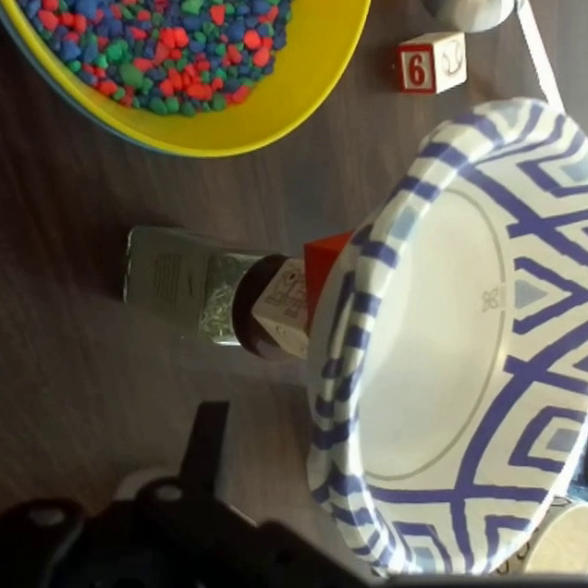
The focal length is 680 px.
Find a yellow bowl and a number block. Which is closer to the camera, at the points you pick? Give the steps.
Yellow bowl: at (235, 130), depth ≈ 27.7 cm
Number block: at (433, 61), depth ≈ 39.2 cm
Compare the depths: 27.7 < 39.2
Closer to the camera: yellow bowl
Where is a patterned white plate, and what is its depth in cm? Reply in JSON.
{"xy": [465, 322], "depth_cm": 23.9}
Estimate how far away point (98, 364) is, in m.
0.34
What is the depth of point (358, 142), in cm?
41.6
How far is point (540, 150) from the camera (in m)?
0.19
